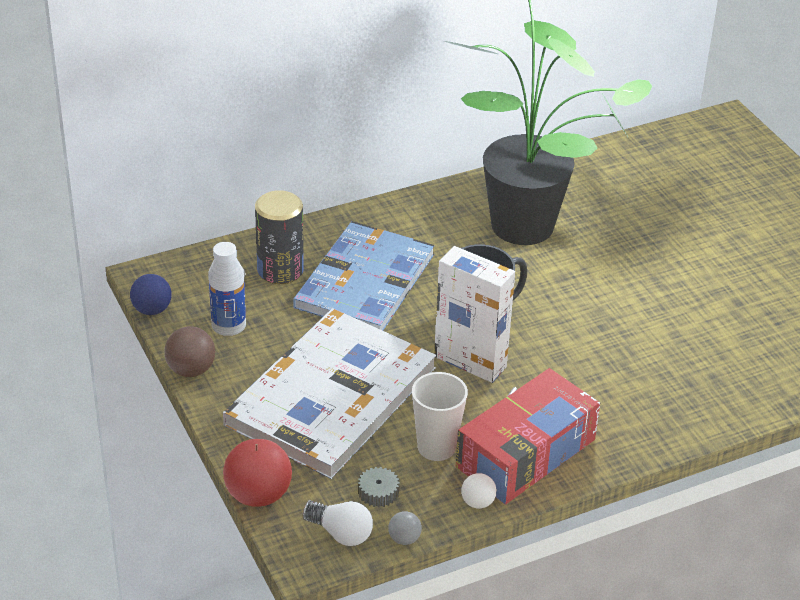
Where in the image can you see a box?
(528,434)

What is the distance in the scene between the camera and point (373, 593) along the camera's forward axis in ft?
10.364

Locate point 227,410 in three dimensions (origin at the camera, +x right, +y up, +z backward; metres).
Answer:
(-0.220, -0.141, -2.196)

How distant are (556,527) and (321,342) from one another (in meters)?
1.139

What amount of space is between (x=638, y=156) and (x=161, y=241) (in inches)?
29.52

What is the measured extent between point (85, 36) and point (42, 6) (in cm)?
245.4

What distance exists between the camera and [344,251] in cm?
245.6

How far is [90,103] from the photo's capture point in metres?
2.397

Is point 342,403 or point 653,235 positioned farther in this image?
point 653,235

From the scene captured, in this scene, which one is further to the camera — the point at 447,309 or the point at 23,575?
the point at 23,575

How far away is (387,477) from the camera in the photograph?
2121mm

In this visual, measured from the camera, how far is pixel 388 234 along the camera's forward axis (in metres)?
2.488

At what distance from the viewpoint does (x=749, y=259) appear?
249.3 centimetres

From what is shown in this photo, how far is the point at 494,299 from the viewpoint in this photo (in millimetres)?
2190

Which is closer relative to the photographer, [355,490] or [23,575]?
[355,490]

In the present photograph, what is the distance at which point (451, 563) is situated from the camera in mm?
3218

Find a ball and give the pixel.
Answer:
[478,490]

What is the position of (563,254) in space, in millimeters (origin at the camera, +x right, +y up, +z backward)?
(237, 66, -2491)

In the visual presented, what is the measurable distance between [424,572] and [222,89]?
1.125 meters
